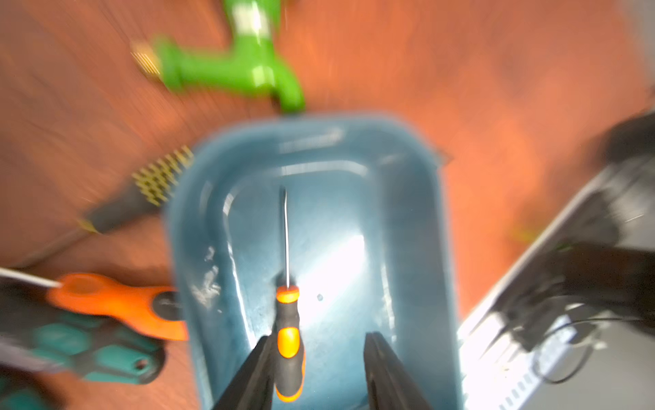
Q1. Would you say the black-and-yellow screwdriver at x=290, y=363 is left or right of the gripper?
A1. From what I can see, left.

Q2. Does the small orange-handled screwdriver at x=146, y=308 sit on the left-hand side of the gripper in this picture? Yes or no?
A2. Yes.

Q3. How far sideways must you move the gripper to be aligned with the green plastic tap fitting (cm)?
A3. 5.3 centimetres left, more or less.

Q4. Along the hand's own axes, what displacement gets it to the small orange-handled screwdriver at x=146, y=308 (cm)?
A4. You'd move 12.0 centimetres left, 3.9 centimetres down and 4.9 centimetres forward.

